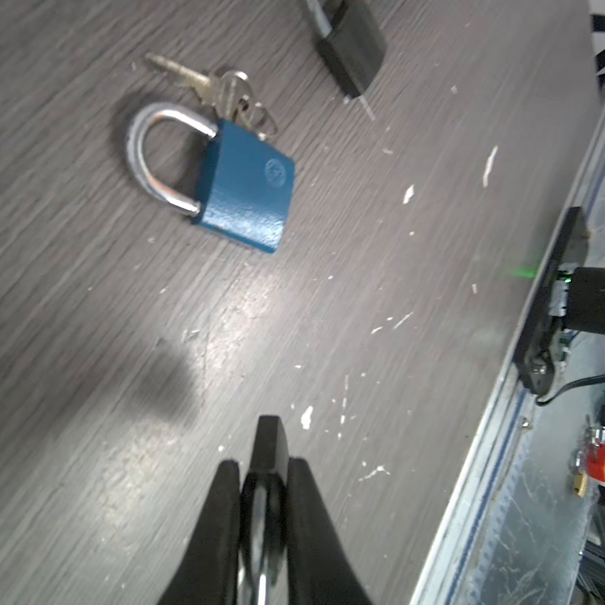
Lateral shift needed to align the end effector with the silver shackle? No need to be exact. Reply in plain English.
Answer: The horizontal offset in the image from the tool tip to the silver shackle is 3 cm to the left.
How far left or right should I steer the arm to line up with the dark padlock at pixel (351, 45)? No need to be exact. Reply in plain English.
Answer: Measured left/right from the fingertips, the dark padlock at pixel (351, 45) sits 4 cm to the right.
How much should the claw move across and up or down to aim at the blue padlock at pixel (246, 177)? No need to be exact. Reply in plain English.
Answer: To aim the arm at the blue padlock at pixel (246, 177), jog it 0 cm to the left and 7 cm up.
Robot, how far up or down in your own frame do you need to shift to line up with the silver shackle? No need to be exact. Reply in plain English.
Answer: In the gripper's frame, the silver shackle sits relative to its pointing line, up or down, at 9 cm up.
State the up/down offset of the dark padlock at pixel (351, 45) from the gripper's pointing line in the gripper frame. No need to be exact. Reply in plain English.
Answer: In the end effector frame, the vertical misalignment between the approach axis and the dark padlock at pixel (351, 45) is 11 cm up.
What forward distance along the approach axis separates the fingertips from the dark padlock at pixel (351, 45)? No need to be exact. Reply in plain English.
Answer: The along-axis distance from the fingertips to the dark padlock at pixel (351, 45) works out to 12 cm.
